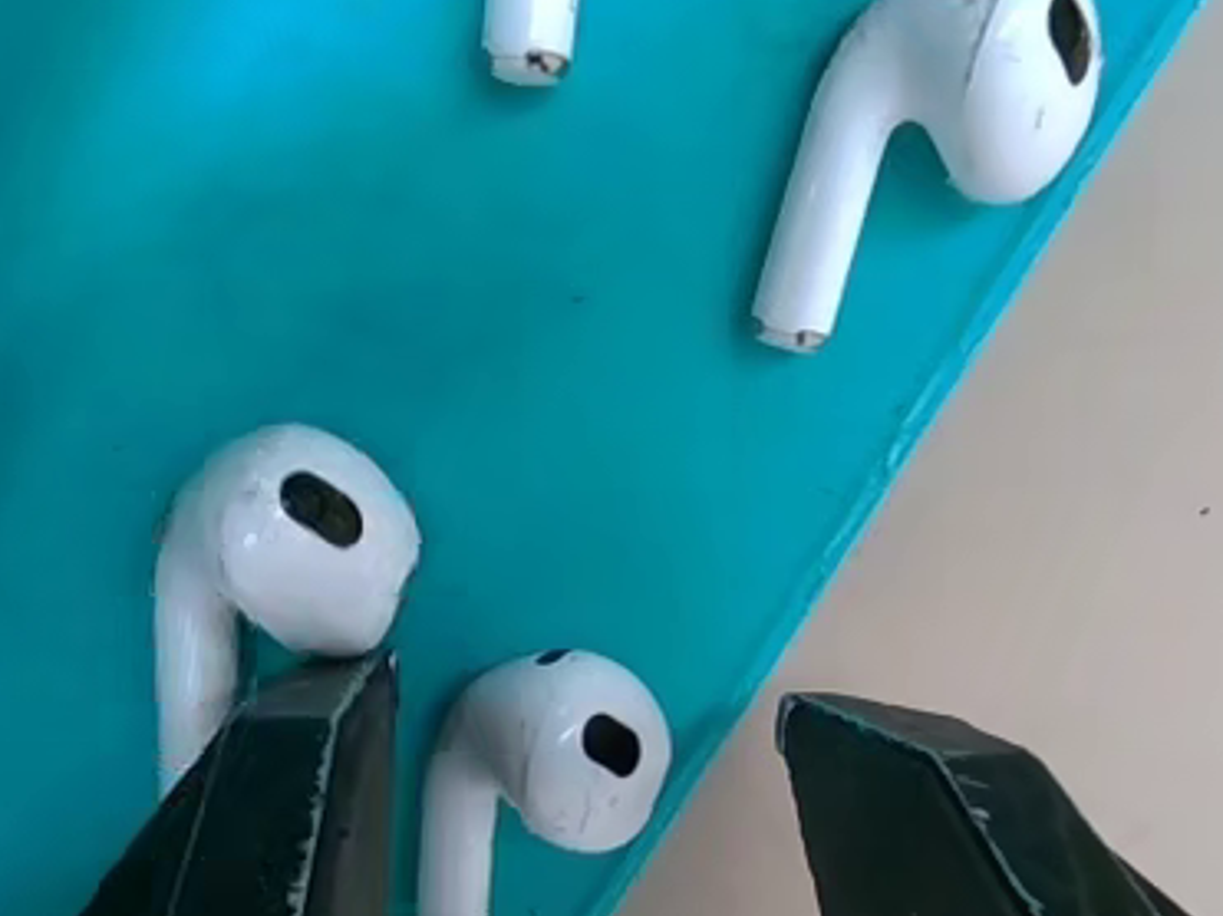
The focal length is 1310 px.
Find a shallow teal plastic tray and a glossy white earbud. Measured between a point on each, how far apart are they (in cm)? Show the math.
Shallow teal plastic tray: at (166, 172), depth ≈ 9.0 cm
Glossy white earbud: at (555, 733), depth ≈ 9.8 cm
Offset in the image plane ≈ 4.8 cm
Depth offset = 9.8 - 9.0 = 0.8 cm
Distance = √(offset in the image plane² + depth offset²) = √(4.8² + 0.8²) = 4.9 cm
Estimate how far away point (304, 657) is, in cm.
9.6
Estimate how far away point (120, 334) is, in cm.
9.3
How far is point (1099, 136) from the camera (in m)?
0.100
